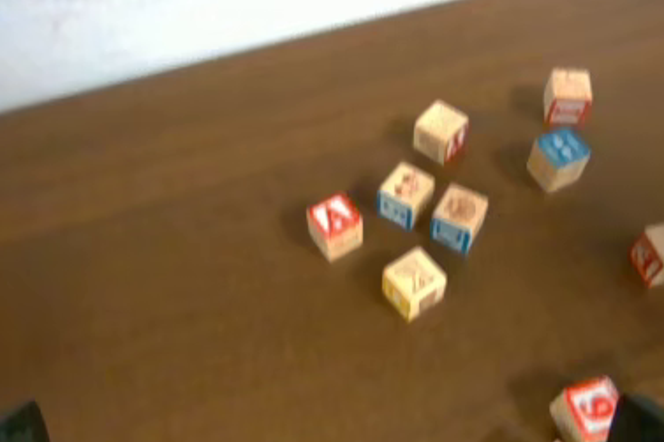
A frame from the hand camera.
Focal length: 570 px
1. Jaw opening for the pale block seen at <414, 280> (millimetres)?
approx. 38 mm
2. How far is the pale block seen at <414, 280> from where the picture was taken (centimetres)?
approx. 37.3 cm
